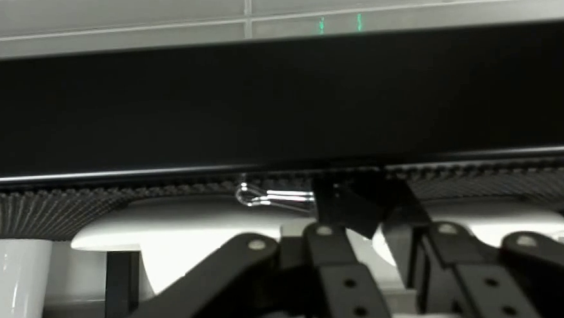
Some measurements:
Please compute the straight-line distance between the spot at pixel (x=116, y=287) and the black shelf at (x=273, y=107). (Unit: m) -> 0.399 m
How much further from the camera does the spot at pixel (x=451, y=100) appear to be than the spot at pixel (x=519, y=276)? (Unit: m) -> 0.039 m
how much further is the spot at pixel (x=116, y=287) than the spot at pixel (x=138, y=161) from the cam
(Unit: m) -> 0.332 m
Need depth of the black shelf at (x=273, y=107) from the camera. (Unit: m) -> 0.159 m
How far does the camera sit from the spot at pixel (x=226, y=134)? (Unit: m) -> 0.157 m
The spot at pixel (x=377, y=108): less than 0.09 m from camera? True or false? -> false
please estimate depth for the spot at pixel (x=554, y=89)
(Unit: m) -> 0.157 m
what is distance between the spot at pixel (x=226, y=134) and the spot at pixel (x=519, y=276)
(Unit: m) -> 0.094 m
